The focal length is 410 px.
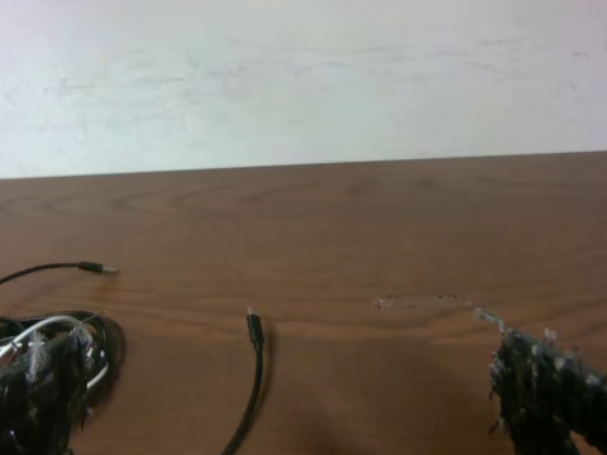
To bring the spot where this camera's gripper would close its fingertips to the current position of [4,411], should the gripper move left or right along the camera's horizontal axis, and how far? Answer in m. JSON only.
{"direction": "left", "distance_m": 0.047}

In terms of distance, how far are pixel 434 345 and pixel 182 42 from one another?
0.489 m

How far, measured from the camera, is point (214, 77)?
568 mm

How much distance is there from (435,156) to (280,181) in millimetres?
228

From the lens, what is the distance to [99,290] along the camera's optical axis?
40.1 centimetres

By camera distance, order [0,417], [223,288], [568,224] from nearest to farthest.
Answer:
[0,417] → [223,288] → [568,224]

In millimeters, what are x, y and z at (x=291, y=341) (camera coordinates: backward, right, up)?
(-326, -10, -91)

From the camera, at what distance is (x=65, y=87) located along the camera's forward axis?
591 millimetres

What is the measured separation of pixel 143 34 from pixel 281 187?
11.08 inches

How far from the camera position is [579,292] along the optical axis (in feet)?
1.153

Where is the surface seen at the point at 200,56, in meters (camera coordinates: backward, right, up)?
(-0.555, -0.142, 0.236)

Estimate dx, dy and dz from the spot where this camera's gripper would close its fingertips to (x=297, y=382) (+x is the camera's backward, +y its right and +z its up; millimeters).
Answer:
(-200, 1, -77)

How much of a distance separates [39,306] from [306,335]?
0.265m

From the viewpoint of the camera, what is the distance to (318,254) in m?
0.425

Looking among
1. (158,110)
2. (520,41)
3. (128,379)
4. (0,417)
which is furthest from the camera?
(158,110)

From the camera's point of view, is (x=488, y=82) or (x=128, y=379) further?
(x=488, y=82)

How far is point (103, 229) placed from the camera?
504 mm

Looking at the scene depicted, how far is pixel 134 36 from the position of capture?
54.6 cm

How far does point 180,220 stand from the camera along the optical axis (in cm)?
50.8

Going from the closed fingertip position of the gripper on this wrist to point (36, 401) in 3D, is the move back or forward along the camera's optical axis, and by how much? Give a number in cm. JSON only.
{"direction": "back", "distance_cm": 2.0}

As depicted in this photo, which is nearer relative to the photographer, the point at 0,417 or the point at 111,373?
the point at 0,417

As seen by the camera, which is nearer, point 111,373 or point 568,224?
point 111,373

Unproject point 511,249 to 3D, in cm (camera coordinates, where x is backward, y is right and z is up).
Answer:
(-40.7, 20.1, -2.1)

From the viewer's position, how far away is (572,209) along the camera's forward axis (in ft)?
1.512

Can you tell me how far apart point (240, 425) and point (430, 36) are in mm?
494

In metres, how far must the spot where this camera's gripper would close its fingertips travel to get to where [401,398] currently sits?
0.212

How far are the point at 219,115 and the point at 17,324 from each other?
0.378 metres
